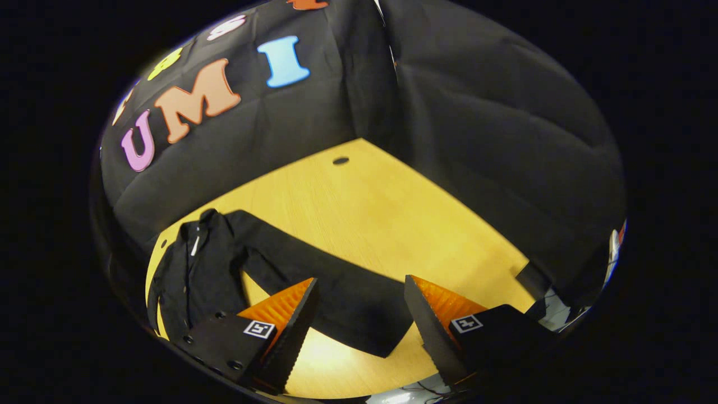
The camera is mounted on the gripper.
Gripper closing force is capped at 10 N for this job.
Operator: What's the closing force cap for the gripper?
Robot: The closing force is capped at 10 N.
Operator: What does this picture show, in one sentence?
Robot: A fisheye view of a two-fingered gripper with orange inner faces above a dark long-sleeved garment on a yellow wood-look table.
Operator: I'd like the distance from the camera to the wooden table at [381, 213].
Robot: About 13.5 inches.
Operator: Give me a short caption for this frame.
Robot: Gripper over a dark garment on a table
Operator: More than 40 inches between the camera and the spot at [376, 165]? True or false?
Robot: False.
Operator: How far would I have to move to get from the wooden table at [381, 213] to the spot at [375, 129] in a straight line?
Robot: About 27.9 inches.
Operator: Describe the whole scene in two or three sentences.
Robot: A wide fisheye view looks past two black and orange gripper fingers onto a yellow wood-look tabletop. A dark garment lies on the table with a sleeve stretched out toward the fingers. Black cloth hangs behind the table, with large colorful letters on its left part.
